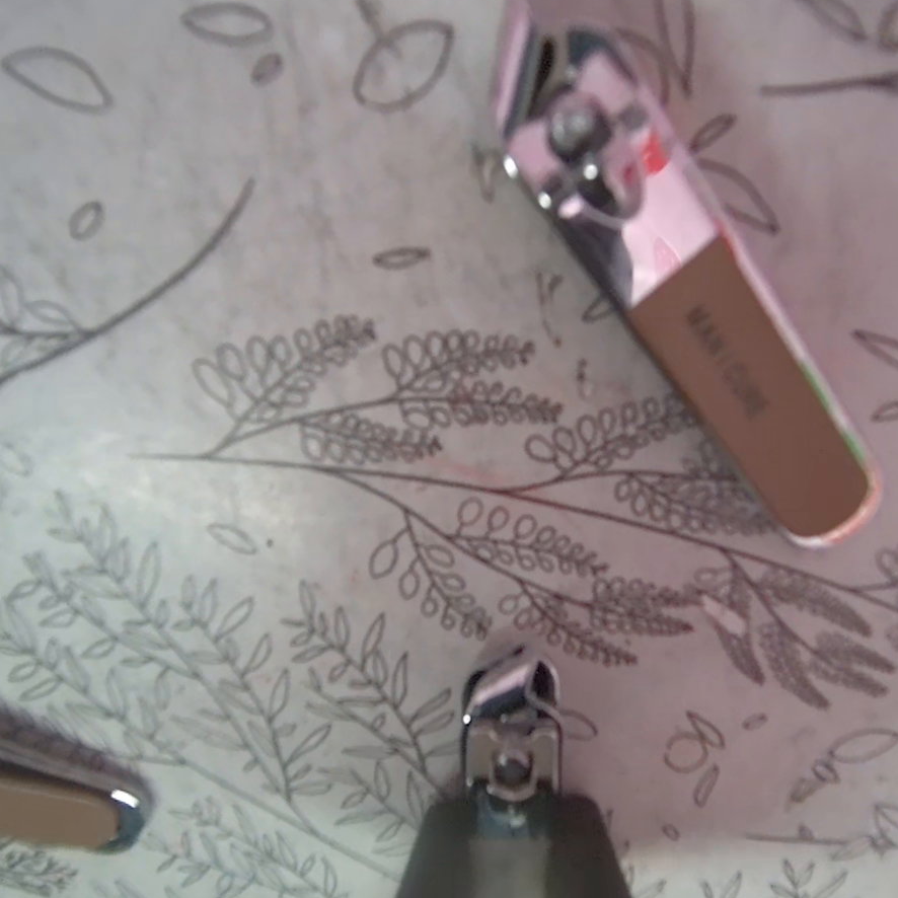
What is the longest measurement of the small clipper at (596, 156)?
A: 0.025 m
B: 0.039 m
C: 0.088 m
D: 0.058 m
D
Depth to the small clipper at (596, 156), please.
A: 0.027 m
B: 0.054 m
B
